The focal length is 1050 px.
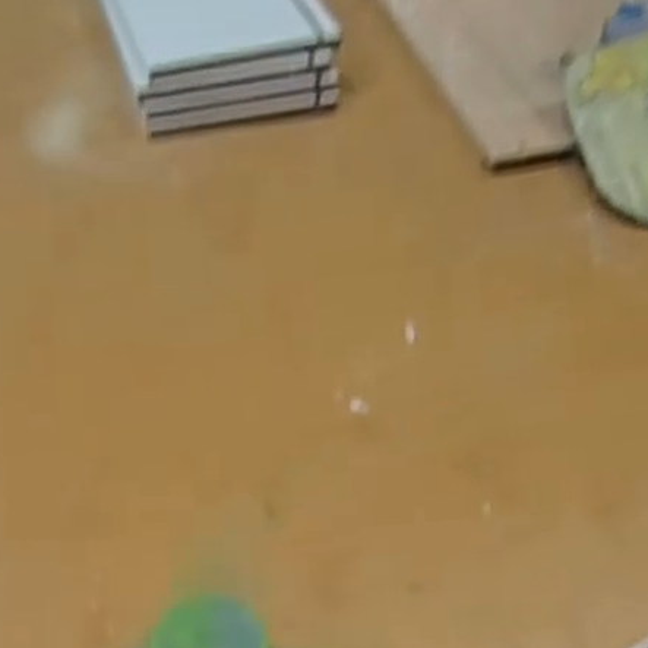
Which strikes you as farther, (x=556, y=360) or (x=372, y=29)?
(x=372, y=29)

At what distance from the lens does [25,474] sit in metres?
0.53

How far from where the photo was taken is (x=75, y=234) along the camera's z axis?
25.96 inches

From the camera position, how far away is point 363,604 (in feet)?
1.65

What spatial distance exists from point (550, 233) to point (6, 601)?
1.346ft

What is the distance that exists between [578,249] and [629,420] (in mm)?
140

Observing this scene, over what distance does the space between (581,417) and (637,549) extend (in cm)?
8.6

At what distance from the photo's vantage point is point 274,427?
570 mm

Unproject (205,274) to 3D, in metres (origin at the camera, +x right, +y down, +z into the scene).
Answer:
(-0.074, -0.031, 0.649)

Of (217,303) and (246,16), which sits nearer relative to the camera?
(217,303)

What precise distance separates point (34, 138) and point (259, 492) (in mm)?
334

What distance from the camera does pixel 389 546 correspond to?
52.9 cm

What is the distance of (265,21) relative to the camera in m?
0.77

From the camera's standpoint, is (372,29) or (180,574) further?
(372,29)

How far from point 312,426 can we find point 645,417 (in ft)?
0.59

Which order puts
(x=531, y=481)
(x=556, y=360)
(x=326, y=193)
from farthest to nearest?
(x=326, y=193) → (x=556, y=360) → (x=531, y=481)

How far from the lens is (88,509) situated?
20.58 inches

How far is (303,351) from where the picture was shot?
1.997 feet

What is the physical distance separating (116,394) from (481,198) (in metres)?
0.29

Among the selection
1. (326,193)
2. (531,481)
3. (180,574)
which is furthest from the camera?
(326,193)

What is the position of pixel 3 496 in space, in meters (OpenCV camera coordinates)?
(-0.164, 0.089, 0.522)

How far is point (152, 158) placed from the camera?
73.0 centimetres

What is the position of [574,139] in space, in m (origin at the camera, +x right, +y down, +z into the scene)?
(0.167, -0.124, 0.739)
